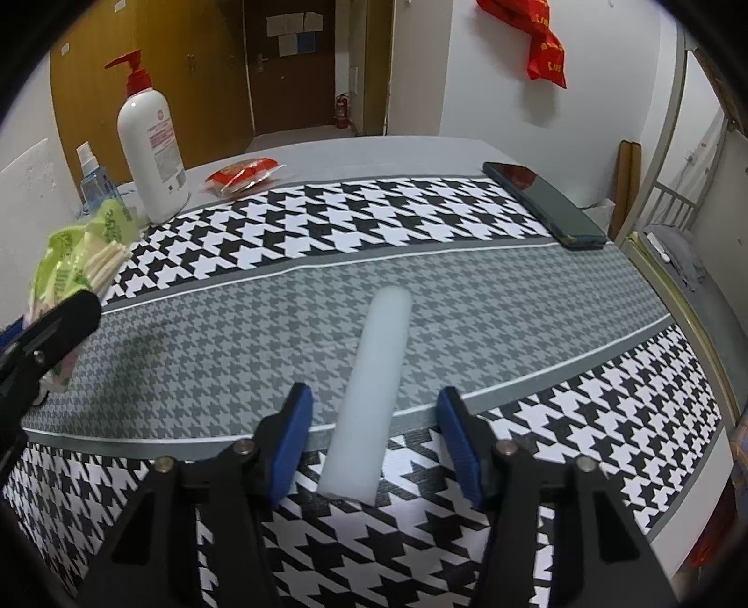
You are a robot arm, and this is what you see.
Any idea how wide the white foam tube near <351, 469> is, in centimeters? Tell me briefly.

Approximately 2.2 centimeters.

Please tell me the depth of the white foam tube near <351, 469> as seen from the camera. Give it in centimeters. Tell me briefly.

Roughly 9.9 centimeters.

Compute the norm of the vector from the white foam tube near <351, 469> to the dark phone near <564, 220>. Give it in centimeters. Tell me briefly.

My estimate is 27.7 centimeters.

